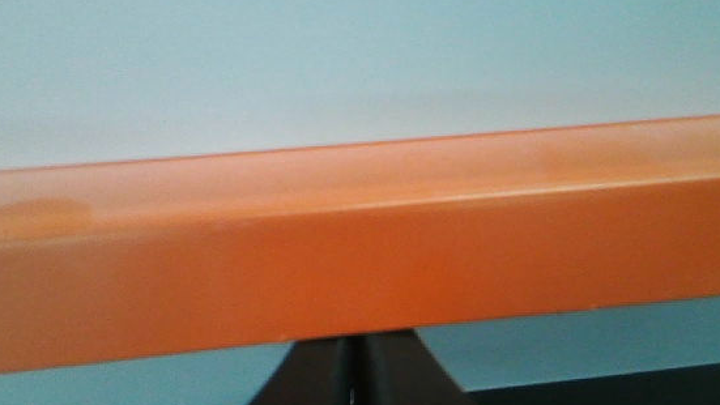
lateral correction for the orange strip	left
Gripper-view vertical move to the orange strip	up
